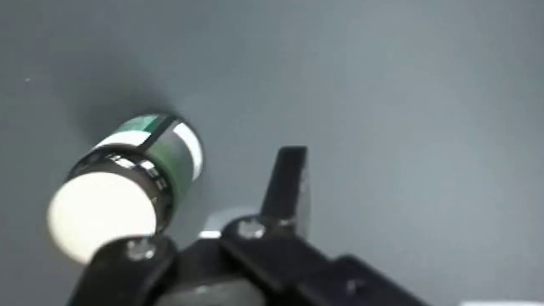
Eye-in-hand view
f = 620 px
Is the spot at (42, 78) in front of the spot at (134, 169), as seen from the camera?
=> No.
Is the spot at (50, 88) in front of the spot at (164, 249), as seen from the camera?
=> No.
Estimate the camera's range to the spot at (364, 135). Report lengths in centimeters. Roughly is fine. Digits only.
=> 45
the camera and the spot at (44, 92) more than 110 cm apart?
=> No.
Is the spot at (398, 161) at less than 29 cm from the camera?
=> No.
